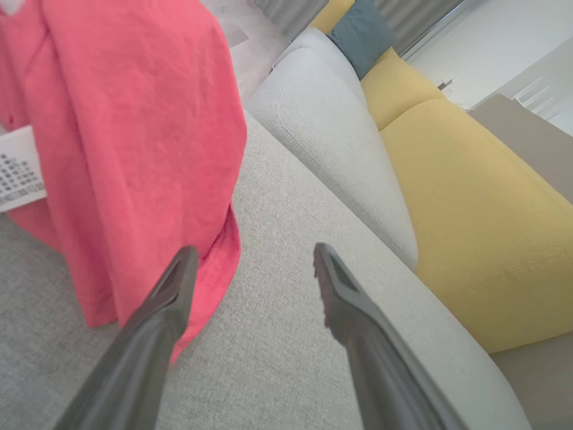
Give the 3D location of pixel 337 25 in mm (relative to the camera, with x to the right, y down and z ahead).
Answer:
(399, -1498, 2390)

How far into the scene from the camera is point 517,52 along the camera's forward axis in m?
1.773

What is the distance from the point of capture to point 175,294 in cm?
7.9

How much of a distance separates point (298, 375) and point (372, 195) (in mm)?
564

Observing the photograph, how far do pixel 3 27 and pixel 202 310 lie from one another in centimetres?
14.0

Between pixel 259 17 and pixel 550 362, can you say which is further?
pixel 259 17

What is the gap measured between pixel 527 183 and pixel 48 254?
1.010 m

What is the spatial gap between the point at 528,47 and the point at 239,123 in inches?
88.27

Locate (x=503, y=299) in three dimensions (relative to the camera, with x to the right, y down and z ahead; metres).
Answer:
(0.495, 0.194, 0.698)

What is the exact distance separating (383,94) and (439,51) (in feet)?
3.787

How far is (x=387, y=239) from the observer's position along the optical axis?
704 mm

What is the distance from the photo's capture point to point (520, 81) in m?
1.624

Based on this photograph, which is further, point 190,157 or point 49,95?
point 190,157

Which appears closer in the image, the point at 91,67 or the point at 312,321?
the point at 91,67

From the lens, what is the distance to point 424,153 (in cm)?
118.7

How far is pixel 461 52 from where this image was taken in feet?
7.603

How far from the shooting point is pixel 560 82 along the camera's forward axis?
5.261 ft

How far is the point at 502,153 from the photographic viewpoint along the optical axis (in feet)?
3.140

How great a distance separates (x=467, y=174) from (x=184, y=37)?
3.306 feet

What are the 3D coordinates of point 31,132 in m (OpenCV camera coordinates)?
(-0.086, -0.028, 0.089)

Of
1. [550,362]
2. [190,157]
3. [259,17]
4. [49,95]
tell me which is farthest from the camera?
[259,17]

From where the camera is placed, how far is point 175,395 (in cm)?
13.6

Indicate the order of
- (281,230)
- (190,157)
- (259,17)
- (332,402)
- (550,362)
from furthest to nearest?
(259,17), (550,362), (281,230), (332,402), (190,157)
